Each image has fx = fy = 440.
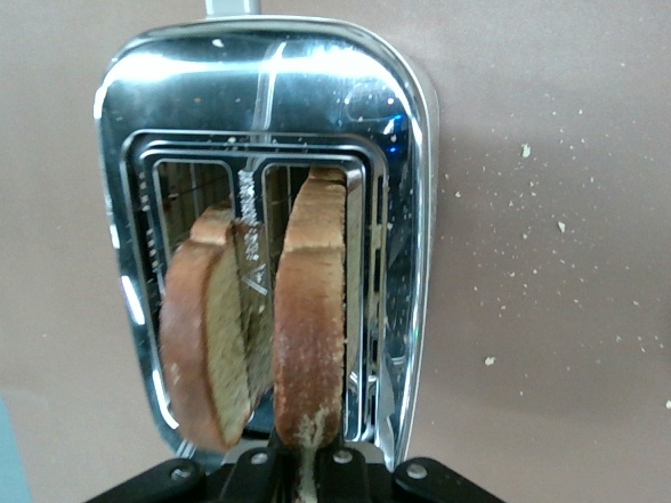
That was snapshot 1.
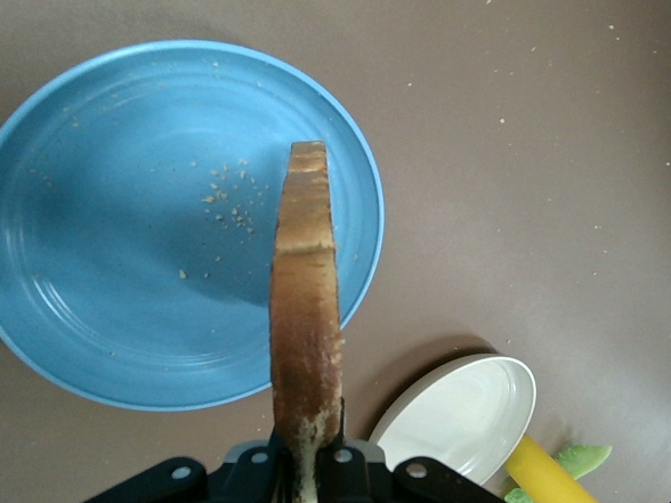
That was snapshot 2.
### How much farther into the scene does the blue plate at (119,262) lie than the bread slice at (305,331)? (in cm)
11.3cm

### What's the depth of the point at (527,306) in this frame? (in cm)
40.8cm

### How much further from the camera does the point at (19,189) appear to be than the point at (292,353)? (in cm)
7.6cm

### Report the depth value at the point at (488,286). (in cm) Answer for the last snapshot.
37.1cm

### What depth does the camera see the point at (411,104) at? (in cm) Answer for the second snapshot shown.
26.7cm

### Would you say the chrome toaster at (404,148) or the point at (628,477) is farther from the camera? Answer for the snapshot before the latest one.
the point at (628,477)

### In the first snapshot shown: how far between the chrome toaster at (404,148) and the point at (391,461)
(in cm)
16.0cm

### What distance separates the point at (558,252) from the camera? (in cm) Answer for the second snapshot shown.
39.4cm

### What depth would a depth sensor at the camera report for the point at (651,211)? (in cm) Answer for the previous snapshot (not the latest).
32.1cm

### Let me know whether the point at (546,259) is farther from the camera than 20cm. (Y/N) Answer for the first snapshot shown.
Y

